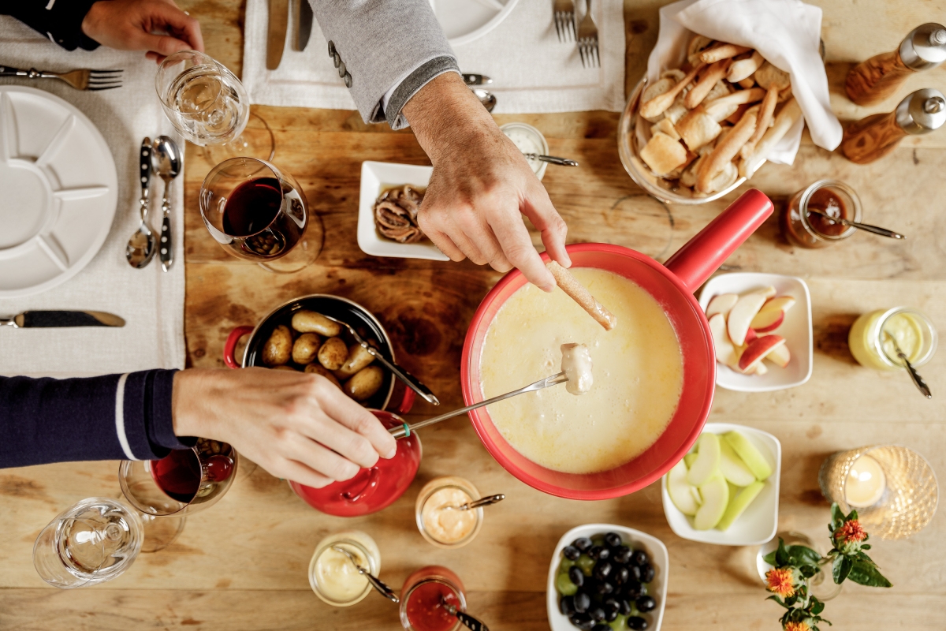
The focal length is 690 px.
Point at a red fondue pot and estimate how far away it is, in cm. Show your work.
Position in the image: (687, 334)
Endpoints: (520, 479), (761, 195)
Size in pixels = sqrt((761 - 520)^2 + (479 - 195)^2) = 372 px
True size ≈ 33.6 cm
Distance = focal length * true size / size in pixels = 690 * 33.6 / 372 = 62.3 cm
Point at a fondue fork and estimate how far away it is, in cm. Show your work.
Position in the image: (443, 417)
Endpoints: (392, 434), (567, 378)
Size in pixels = sqrt((567 - 392)^2 + (434 - 378)^2) = 184 px
True size ≈ 15.7 cm
Distance = focal length * true size / size in pixels = 690 * 15.7 / 184 = 58.9 cm
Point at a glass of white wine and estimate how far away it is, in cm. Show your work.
Position in the image: (211, 108)
Endpoints: (164, 61), (270, 159)
Size in pixels = sqrt((270 - 164)^2 + (159 - 61)^2) = 144 px
True size ≈ 14.6 cm
Distance = focal length * true size / size in pixels = 690 * 14.6 / 144 = 70.0 cm
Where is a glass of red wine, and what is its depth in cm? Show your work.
Position in the image: (260, 214)
Endpoints: (208, 173), (314, 259)
Size in pixels = sqrt((314 - 208)^2 + (259 - 173)^2) = 136 px
True size ≈ 12.7 cm
Distance = focal length * true size / size in pixels = 690 * 12.7 / 136 = 64.4 cm
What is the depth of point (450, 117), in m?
0.600
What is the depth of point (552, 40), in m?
0.760
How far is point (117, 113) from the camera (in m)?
0.736
